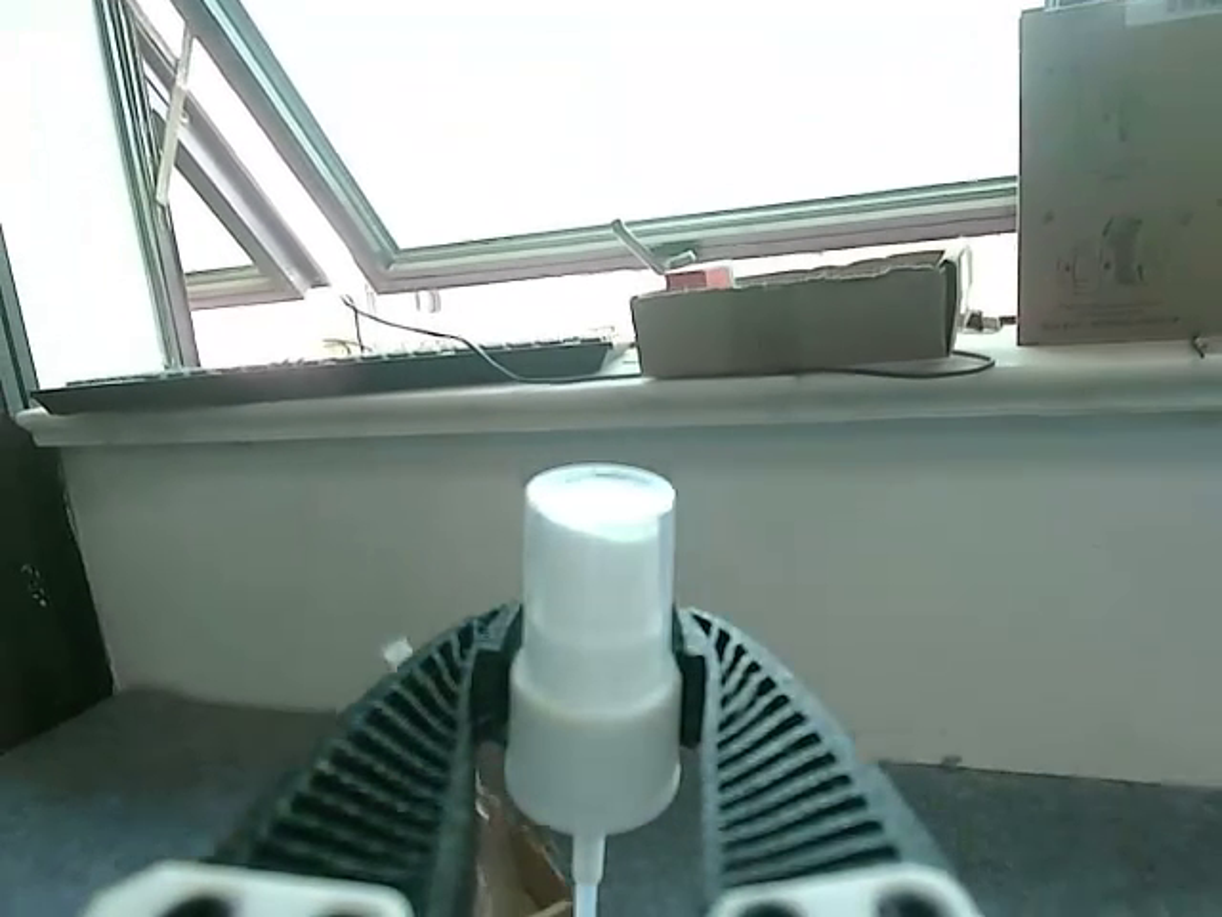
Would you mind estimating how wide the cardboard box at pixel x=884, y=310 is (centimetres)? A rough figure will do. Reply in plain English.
Somewhere near 5 centimeters.
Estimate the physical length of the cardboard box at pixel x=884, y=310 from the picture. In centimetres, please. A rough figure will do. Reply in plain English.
It's 18 centimeters long.
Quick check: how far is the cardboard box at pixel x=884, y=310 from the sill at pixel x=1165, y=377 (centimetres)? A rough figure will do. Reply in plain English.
About 14 centimeters, straight-line.
